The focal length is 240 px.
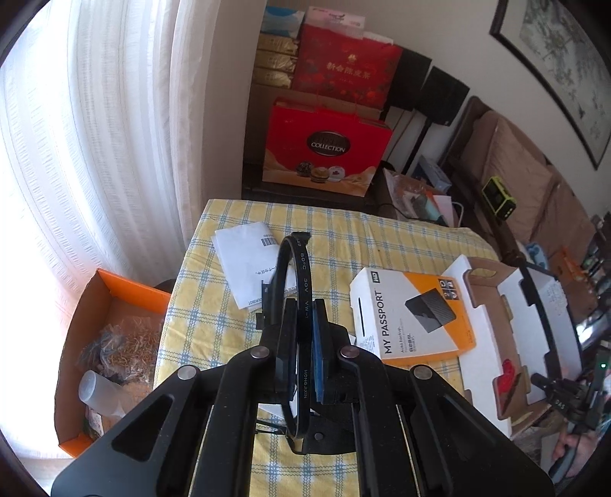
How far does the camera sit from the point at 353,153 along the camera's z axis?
0.61m

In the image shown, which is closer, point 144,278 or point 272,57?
point 144,278

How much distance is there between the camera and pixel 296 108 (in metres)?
0.51

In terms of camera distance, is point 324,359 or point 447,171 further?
point 447,171

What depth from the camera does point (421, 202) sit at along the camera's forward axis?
73.5 cm

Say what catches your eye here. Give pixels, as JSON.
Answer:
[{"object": "black looped cable", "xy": [296, 290]}]

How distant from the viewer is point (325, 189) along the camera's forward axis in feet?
2.30

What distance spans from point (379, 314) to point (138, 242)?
397 mm

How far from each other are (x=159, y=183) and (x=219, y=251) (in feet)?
0.56

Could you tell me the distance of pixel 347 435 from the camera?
15.2cm

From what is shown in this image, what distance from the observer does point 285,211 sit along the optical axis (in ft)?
1.11

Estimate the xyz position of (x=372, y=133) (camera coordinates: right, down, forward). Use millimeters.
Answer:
(182, -301, 558)

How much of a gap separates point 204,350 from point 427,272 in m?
0.32

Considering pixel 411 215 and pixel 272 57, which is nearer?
pixel 272 57

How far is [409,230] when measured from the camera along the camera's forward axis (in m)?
0.37

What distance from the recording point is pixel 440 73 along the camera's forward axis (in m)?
0.61

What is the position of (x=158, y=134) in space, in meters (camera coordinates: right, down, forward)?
(-0.192, -0.148, 0.244)

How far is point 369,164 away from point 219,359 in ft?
2.05
